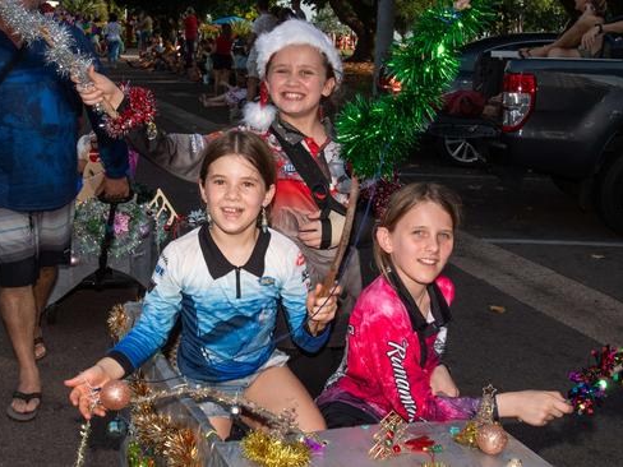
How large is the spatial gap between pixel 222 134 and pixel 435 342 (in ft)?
3.48

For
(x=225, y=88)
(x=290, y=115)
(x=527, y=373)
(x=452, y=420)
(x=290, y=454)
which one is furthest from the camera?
(x=225, y=88)

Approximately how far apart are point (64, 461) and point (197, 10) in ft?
170

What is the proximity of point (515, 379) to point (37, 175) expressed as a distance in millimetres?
2807

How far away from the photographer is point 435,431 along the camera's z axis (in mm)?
2867

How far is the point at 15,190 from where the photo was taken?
4885 millimetres

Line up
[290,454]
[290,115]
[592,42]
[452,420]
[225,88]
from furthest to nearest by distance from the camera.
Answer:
[225,88], [592,42], [290,115], [452,420], [290,454]

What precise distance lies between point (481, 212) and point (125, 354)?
25.7ft

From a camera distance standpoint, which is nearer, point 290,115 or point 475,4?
point 475,4

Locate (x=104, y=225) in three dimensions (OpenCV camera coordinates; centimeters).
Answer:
(-127, -5, 633)

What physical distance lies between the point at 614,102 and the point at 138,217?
4824 mm

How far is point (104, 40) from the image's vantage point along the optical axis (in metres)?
48.9

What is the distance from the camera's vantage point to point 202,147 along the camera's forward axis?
3863 mm

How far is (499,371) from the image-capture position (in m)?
5.88

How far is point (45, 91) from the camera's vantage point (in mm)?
4861

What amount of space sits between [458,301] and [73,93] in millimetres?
3346

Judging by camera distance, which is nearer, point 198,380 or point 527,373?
point 198,380

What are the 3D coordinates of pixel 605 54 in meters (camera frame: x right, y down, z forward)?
(2.93, -1.79, 10.16)

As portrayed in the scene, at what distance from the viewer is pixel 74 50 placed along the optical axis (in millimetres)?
4518

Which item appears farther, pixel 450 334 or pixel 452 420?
pixel 450 334

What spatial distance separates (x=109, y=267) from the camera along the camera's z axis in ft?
21.1

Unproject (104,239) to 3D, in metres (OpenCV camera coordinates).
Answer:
(-1.26, 0.04, 6.32)

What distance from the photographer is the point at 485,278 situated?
7.88 meters
